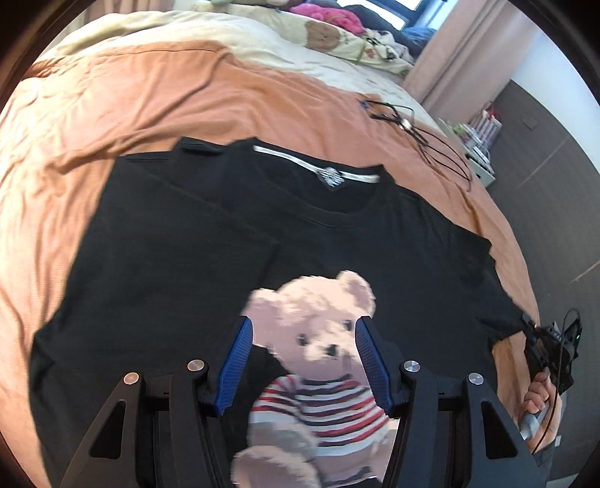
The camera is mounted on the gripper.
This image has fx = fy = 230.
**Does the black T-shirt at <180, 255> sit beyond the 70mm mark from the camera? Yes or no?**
yes

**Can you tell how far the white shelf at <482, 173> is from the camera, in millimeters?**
996mm

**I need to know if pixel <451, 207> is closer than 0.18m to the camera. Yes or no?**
no

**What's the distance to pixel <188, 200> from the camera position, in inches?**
7.7in

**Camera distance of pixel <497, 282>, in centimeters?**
32.4cm

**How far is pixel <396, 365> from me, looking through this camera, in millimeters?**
70mm

